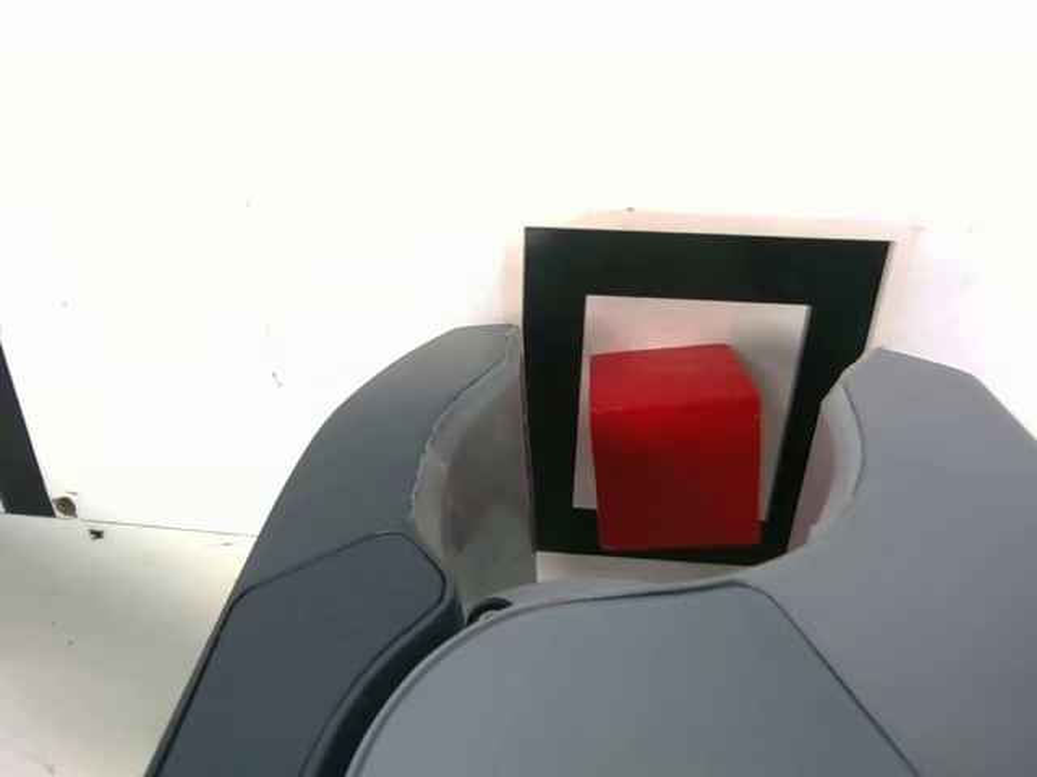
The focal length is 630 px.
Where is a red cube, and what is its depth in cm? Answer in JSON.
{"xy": [674, 411], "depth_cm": 14.9}
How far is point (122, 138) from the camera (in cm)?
17.4
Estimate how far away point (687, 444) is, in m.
0.152
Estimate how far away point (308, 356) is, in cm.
19.3
